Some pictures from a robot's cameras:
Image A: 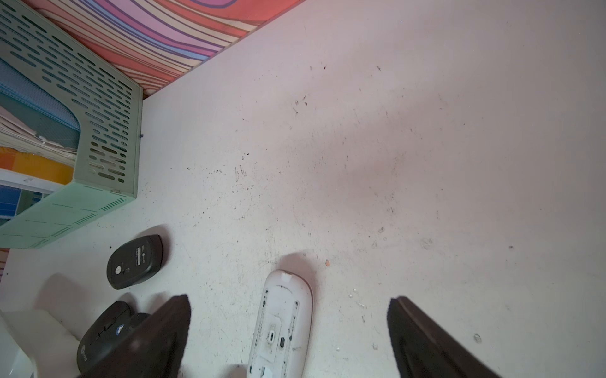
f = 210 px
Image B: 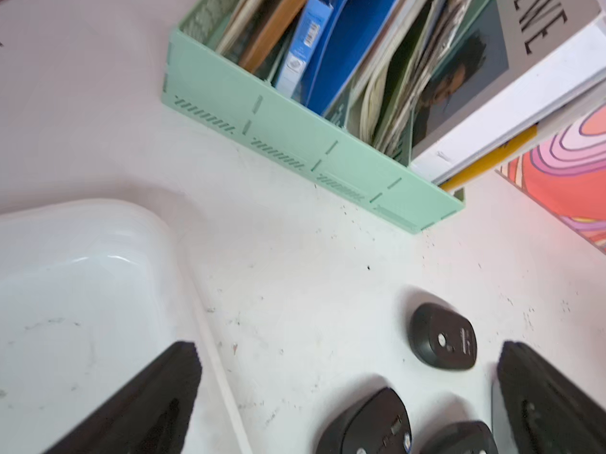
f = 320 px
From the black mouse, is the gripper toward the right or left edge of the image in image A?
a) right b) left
a)
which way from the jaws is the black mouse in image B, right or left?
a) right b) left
a)
